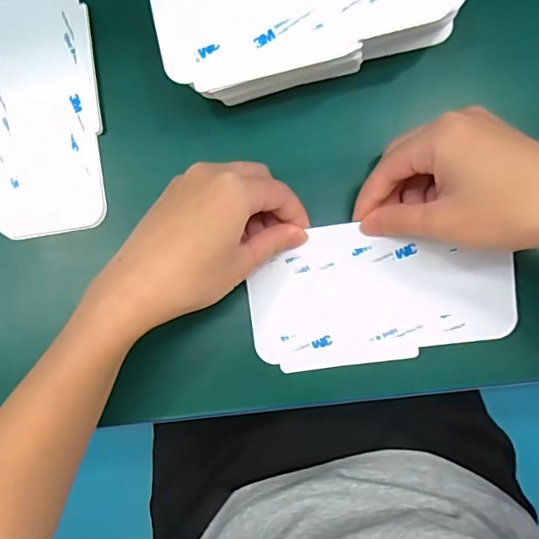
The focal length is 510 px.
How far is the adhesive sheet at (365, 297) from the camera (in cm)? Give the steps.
Edges: (249, 308), (515, 275)
True size ~ 17.0 cm
Size in pixels = sqrt((515 - 249)**2 + (308 - 275)**2) = 268 px
Distance = focal length * true size / size in pixels = 510 * 17.0 / 268 = 32.4 cm
